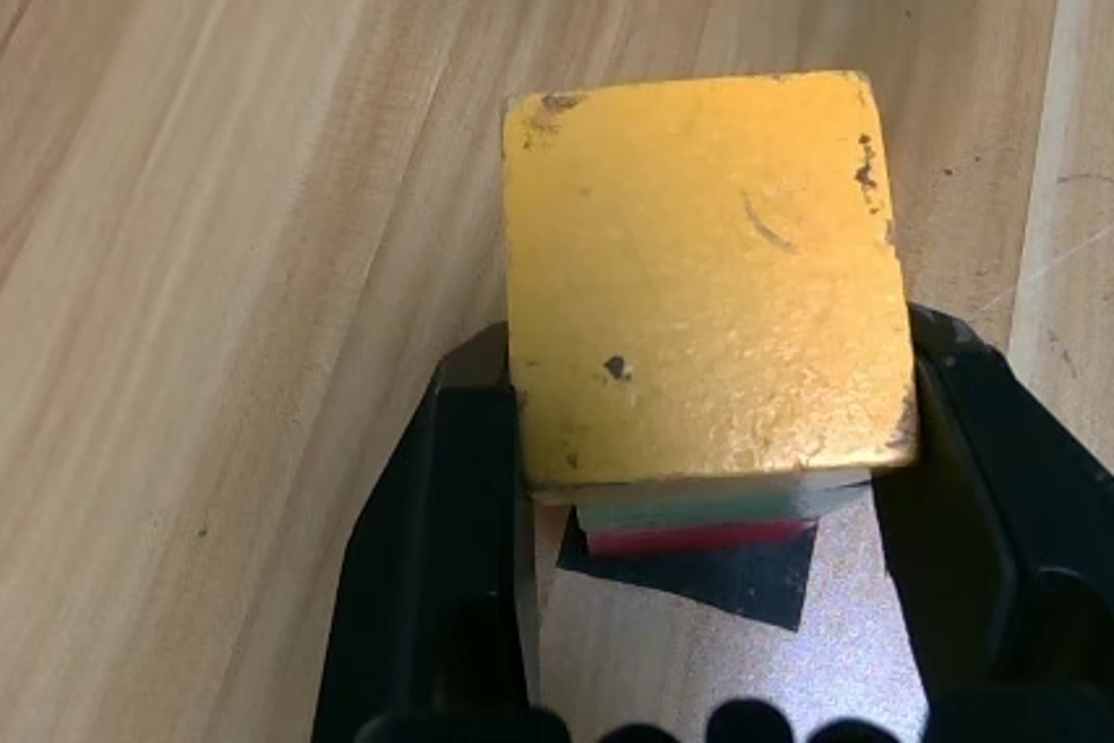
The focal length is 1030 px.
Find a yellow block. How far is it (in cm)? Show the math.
Pixel: (708, 280)
Opposite edges: (510, 320), (905, 285)
Span in the image = √((905 − 510)² + (320 − 285)²) = 397 px
Actual span ≈ 4.1 cm
Distance from the camera = focal length × actual span ÷ span in the image = 1030 × 4.1 ÷ 397 = 10.6 cm
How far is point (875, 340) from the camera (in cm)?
10.5
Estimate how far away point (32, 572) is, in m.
0.211
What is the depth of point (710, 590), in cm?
20.6
